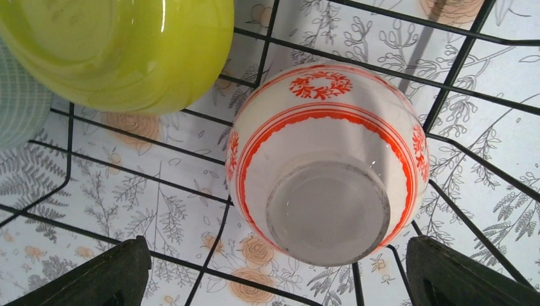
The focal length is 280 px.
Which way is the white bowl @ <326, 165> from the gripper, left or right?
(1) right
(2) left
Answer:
(1) right
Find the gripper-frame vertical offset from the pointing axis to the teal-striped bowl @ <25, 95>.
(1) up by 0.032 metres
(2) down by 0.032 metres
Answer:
(1) up by 0.032 metres
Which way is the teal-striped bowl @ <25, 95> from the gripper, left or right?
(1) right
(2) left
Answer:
(2) left
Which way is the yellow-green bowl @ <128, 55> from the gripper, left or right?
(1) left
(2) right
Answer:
(1) left
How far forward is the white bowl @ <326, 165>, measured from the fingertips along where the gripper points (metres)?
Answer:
0.011 metres
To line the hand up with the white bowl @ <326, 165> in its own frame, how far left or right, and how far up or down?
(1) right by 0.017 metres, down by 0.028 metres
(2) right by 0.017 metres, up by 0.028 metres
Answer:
(2) right by 0.017 metres, up by 0.028 metres
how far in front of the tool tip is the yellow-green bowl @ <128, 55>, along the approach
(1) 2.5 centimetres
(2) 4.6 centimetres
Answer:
(2) 4.6 centimetres
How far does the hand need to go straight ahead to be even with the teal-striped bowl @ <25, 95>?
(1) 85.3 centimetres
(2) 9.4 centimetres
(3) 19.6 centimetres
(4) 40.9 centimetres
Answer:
(2) 9.4 centimetres
